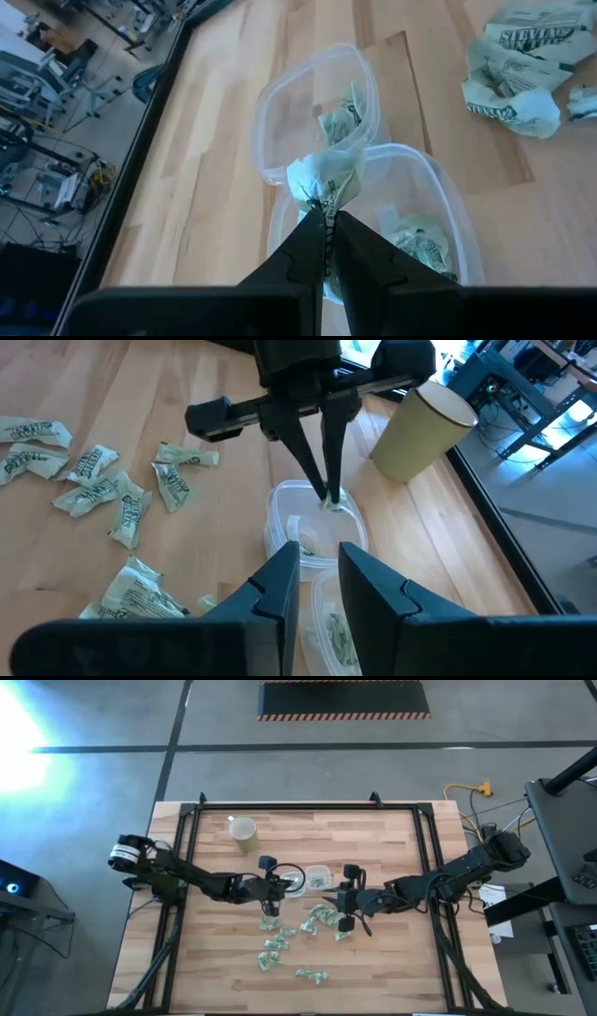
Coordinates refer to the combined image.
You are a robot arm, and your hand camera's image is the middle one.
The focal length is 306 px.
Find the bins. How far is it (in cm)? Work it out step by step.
Location: (420, 429)
Edges: (397, 407), (439, 456)
Apparent span = sqrt((439 - 397)**2 + (456 - 407)**2) = 65 px
Physical span ~ 8.5 cm
Depth = focal length * physical span / apparent span = 306 * 8.5 / 65 = 40.0 cm
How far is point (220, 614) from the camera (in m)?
0.06
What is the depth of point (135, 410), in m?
0.33
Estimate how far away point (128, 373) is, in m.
0.36
